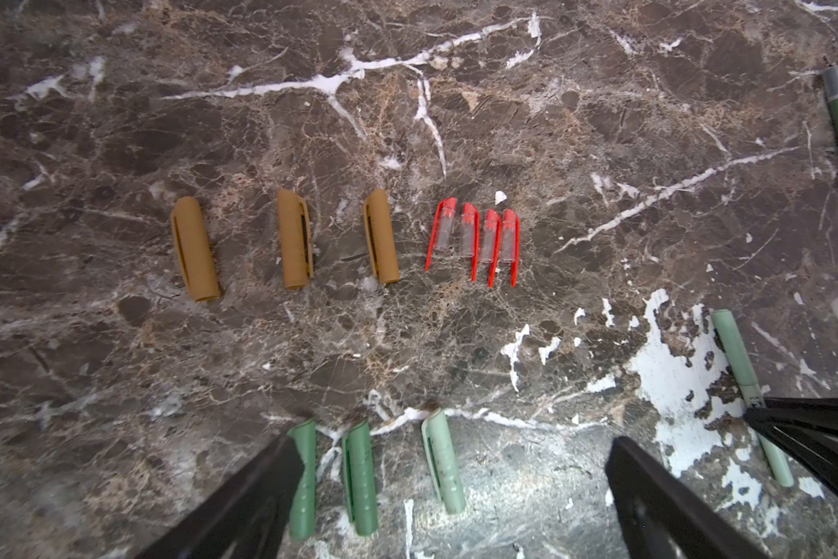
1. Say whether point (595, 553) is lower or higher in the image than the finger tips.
lower
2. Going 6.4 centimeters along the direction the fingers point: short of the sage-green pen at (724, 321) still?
yes
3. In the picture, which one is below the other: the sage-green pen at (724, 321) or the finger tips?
the finger tips
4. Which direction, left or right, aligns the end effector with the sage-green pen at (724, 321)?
right
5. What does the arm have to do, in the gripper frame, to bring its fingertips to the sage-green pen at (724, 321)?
right 22.3 centimeters; down 6.3 centimeters; forward 15.0 centimeters
